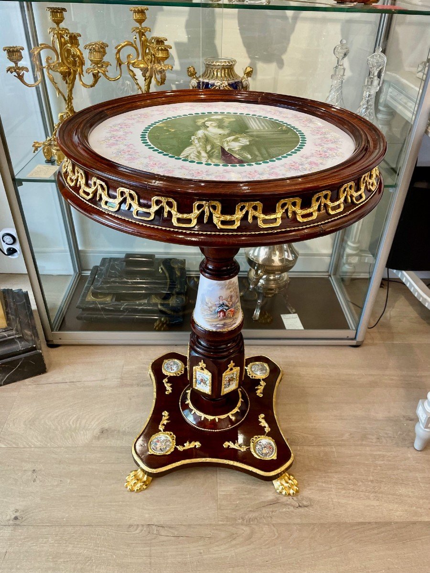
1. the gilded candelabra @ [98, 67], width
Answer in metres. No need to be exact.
0.36 metres.
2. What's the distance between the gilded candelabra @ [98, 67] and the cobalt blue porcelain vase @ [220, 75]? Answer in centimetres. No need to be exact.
29 centimetres.
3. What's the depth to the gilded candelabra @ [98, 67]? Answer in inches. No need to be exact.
59 inches.
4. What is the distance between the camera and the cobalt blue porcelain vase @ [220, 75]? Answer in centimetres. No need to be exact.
156 centimetres.
